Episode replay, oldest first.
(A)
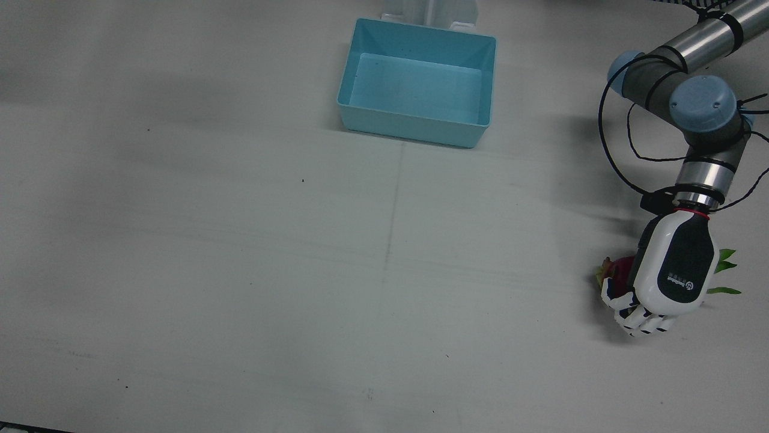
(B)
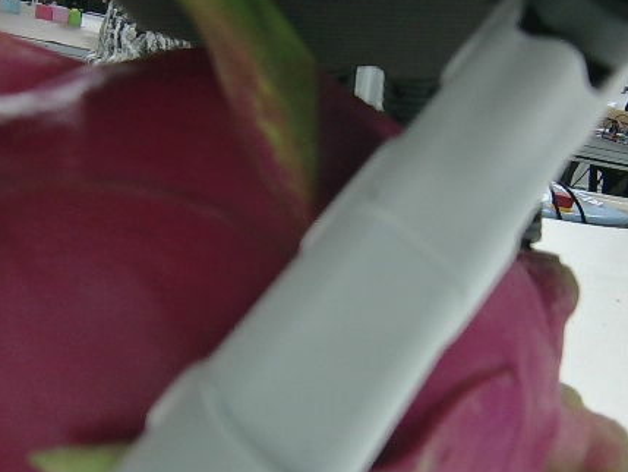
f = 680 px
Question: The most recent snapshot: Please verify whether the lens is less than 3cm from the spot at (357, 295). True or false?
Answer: False.

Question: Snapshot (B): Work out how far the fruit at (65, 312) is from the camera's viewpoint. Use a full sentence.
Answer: As far as I can tell, the fruit at (65, 312) is 7.7cm from the camera.

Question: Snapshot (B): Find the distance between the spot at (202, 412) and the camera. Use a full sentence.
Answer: The distance from the camera to the spot at (202, 412) is 6.5cm.

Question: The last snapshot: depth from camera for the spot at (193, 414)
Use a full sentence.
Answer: Relative to the camera, the spot at (193, 414) sits at a depth of 6.5cm.

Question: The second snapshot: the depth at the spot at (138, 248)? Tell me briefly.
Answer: The depth of the spot at (138, 248) is 7.6cm.

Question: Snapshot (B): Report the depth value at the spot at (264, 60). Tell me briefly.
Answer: The depth of the spot at (264, 60) is 7.8cm.

